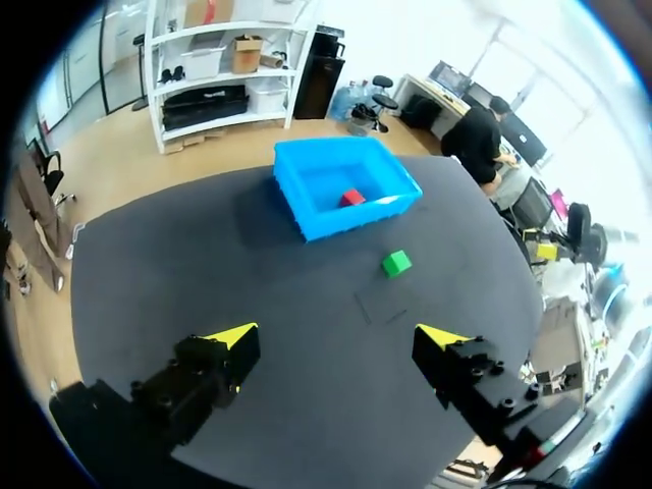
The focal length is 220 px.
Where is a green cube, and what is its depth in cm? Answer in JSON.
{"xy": [397, 262], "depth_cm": 32.2}
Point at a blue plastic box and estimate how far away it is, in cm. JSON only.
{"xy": [316, 170], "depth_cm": 39.9}
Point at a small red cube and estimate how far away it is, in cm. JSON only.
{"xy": [351, 198], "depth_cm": 35.3}
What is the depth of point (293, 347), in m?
0.24
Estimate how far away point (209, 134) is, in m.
1.29
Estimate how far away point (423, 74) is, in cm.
185.3
